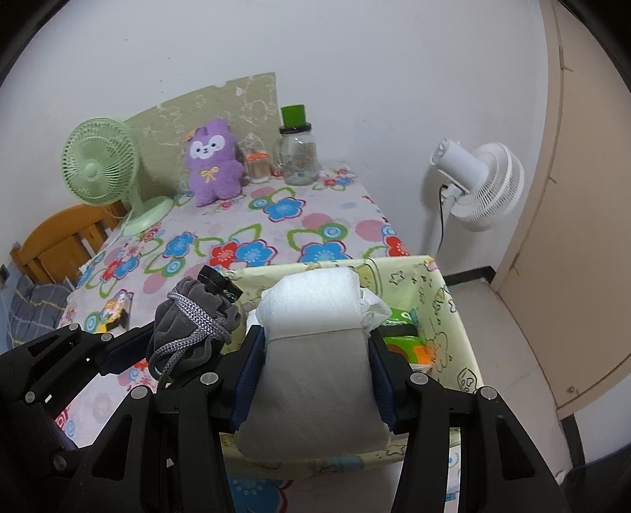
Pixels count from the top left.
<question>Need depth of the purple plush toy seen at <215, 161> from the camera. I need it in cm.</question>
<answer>about 50 cm</answer>
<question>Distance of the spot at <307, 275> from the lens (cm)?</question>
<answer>about 12 cm</answer>
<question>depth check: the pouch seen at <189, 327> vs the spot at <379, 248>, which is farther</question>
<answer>the spot at <379, 248></answer>
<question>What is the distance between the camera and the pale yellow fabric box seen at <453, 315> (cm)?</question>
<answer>about 16 cm</answer>
